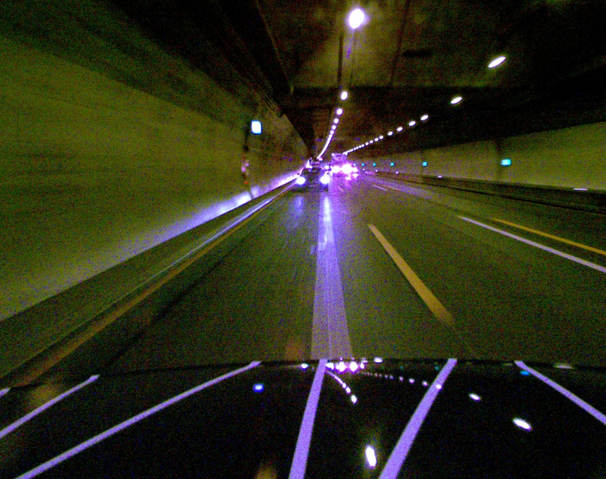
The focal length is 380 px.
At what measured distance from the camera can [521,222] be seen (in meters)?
9.48

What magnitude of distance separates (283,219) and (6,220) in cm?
834

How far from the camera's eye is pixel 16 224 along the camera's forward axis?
461cm

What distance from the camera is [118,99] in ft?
20.9

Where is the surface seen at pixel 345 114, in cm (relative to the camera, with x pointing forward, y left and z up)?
(2640, -307, 898)

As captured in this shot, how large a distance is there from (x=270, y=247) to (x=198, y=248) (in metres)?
1.45

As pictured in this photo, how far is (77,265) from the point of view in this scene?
18.0 feet

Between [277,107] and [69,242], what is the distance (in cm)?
1566

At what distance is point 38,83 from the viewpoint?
4.63 metres

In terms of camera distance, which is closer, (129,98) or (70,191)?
(70,191)

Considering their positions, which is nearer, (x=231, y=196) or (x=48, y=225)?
(x=48, y=225)

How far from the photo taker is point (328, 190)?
952 inches

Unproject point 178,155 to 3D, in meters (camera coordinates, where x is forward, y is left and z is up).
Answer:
(9.35, 3.05, 2.07)

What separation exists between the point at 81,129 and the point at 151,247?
8.46 ft

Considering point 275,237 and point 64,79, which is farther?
point 275,237

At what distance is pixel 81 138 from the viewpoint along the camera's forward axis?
573 centimetres

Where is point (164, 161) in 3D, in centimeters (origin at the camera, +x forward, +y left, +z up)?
(862, 311, 177)

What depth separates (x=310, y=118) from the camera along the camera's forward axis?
26.3 meters

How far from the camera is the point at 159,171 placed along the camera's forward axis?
27.7 ft

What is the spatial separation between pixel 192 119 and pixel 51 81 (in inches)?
204

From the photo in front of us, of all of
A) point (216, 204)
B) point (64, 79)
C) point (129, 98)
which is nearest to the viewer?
point (64, 79)

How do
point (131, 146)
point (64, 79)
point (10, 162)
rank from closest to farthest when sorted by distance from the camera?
1. point (10, 162)
2. point (64, 79)
3. point (131, 146)

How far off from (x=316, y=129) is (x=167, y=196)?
29198 mm
